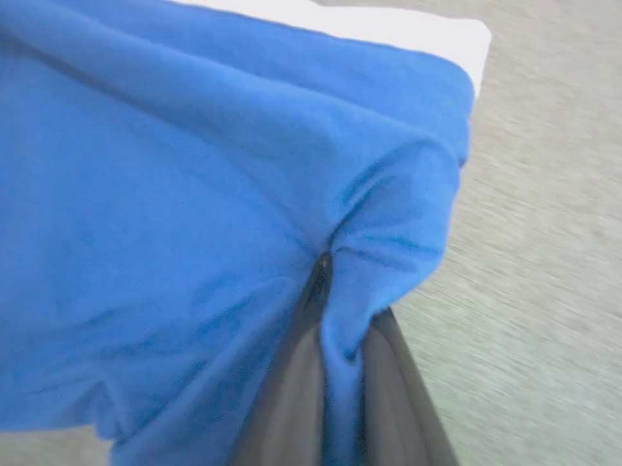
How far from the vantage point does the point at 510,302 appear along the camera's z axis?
114 millimetres

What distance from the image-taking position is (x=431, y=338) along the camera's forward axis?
11.0 centimetres

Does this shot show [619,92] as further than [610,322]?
Yes

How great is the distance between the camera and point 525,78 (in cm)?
14.4

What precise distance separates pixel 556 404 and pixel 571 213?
7.4 centimetres

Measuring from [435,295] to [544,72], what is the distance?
0.412 feet

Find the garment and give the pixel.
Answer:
(174, 195)

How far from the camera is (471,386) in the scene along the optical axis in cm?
10.7

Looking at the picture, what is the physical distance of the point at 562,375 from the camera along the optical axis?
0.353 feet

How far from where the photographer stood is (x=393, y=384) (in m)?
0.061

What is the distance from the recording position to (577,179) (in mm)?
129

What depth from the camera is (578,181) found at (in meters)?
0.129

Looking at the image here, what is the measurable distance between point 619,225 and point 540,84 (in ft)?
0.240

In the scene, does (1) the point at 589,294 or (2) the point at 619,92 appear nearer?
(1) the point at 589,294

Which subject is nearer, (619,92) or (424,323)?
(424,323)

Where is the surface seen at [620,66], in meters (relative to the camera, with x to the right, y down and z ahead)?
(0.161, -0.087, 0.150)

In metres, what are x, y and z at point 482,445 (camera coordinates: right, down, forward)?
(0.057, 0.071, 0.102)

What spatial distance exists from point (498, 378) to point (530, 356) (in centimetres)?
1.5
